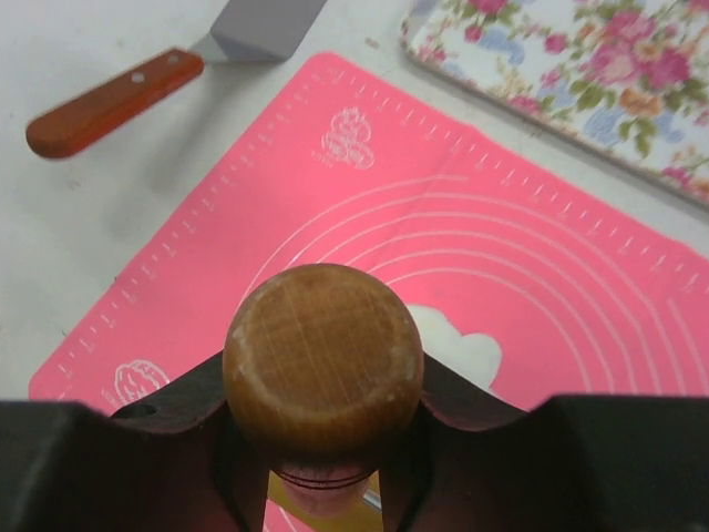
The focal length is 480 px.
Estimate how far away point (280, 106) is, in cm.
33.1
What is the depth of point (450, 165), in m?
0.302
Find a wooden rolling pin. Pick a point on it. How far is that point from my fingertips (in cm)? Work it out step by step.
Where the fingertips would meet: at (324, 324), depth ≈ 14.9 cm
Wooden rolling pin: at (322, 348), depth ≈ 7.8 cm
Forward = object depth - fingertip depth = 7.8 - 14.9 = -7.1 cm
Right of the fingertips ≈ 0.1 cm
Down from the fingertips ≈ -0.5 cm
Distance = √(forward² + right² + down²) = √((-7.1)² + 0.1² + (-0.5)²) = 7.1 cm
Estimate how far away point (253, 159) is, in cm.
32.1
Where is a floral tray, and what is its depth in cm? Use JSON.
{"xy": [665, 80], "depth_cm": 29.8}
